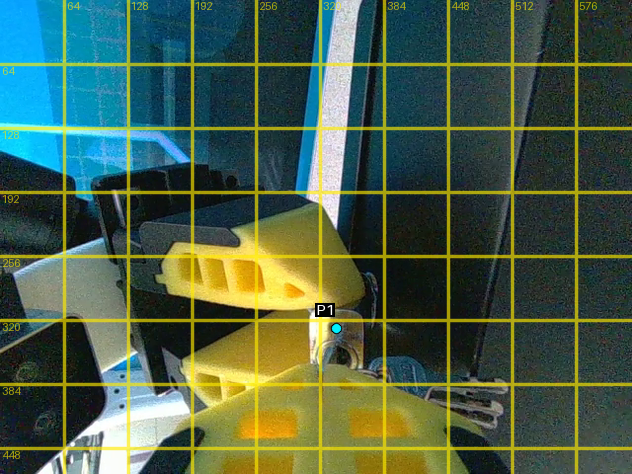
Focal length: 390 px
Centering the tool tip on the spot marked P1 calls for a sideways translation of 4 mm right.
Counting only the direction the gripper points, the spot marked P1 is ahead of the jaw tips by 18 mm.
